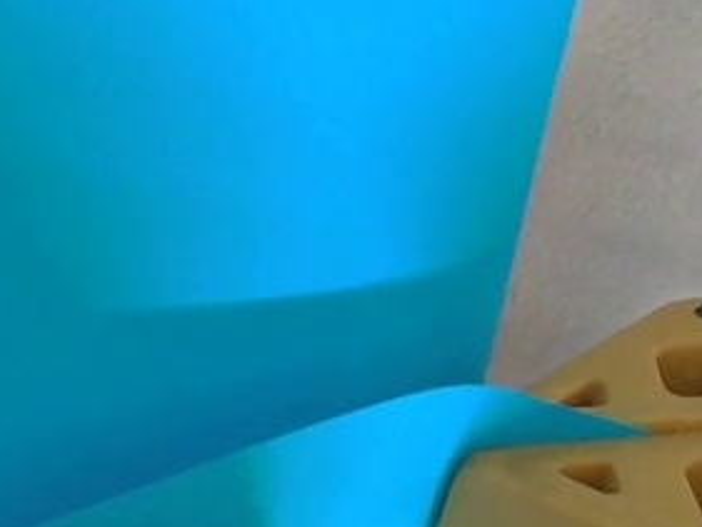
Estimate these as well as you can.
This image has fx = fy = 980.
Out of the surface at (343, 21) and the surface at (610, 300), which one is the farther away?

surface at (610, 300)

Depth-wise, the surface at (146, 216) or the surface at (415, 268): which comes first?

surface at (146, 216)

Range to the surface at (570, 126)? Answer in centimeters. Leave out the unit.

13.1

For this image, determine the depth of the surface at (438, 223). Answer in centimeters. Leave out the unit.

11.4

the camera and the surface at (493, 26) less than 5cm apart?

nope

